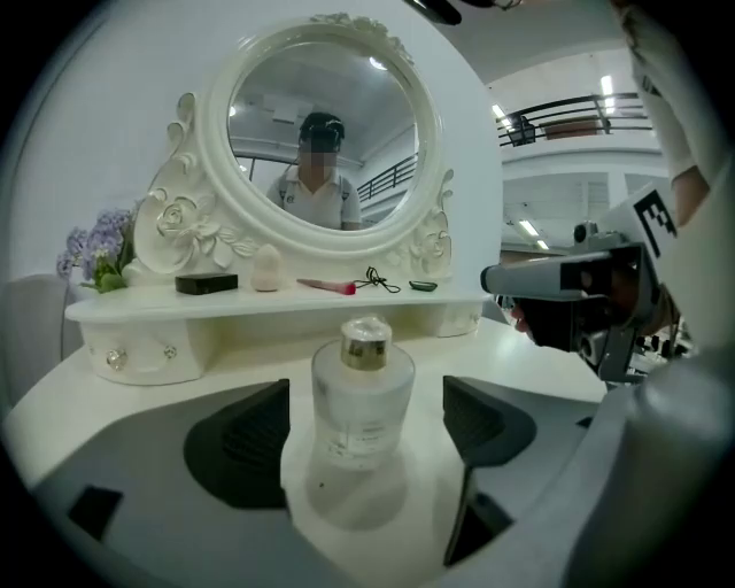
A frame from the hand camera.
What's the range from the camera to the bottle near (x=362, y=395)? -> 7.4cm or so.
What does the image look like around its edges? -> The wide-angle view is distorted, with dark, rounded corners.
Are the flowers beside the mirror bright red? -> No, they're purple.
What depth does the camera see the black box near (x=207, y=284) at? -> 15.9cm, roughly.
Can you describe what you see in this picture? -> A gripper is positioned around a frosted bottle with a gold neck on a white vanity table, with an ornate mirror, a few small items on a shelf and purple flowers behind it.
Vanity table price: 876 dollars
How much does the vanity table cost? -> 876 dollars
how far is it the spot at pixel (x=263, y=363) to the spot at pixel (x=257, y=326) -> Just about 6.7cm.
